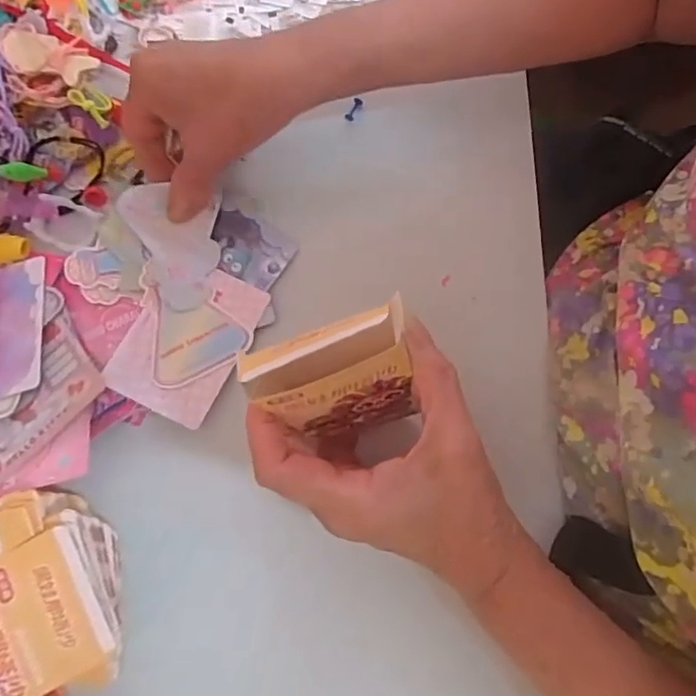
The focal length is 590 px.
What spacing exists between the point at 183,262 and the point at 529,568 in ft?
0.814

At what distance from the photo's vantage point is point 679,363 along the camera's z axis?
0.770 feet

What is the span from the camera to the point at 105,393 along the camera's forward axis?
1.112 feet

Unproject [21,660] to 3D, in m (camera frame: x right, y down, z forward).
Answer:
(-0.147, 0.139, 0.295)

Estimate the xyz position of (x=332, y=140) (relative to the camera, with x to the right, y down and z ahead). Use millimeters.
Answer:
(-10, -138, 374)

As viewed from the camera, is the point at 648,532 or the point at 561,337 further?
the point at 561,337

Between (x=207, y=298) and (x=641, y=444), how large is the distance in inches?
9.60

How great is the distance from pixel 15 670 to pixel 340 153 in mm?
319

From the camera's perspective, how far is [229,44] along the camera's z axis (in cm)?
30.2

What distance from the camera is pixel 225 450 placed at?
0.343 meters

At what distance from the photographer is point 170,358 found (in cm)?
34.5

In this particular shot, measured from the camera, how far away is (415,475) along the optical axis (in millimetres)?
264

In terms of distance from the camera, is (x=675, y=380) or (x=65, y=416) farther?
(x=65, y=416)

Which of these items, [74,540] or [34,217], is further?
[34,217]

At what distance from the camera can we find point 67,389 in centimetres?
33.6

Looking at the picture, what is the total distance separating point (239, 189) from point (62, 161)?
11.4 cm

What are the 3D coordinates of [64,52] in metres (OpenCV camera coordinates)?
(-0.181, -0.191, 0.370)

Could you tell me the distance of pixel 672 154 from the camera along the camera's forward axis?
0.393m

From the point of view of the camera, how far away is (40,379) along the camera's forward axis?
33.6cm

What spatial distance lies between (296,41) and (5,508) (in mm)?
270

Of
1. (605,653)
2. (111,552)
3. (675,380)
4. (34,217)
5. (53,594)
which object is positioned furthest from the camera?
(34,217)

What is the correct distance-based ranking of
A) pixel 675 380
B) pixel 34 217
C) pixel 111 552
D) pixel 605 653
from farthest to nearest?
pixel 34 217 > pixel 111 552 > pixel 605 653 > pixel 675 380

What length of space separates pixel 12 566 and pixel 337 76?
0.285 metres
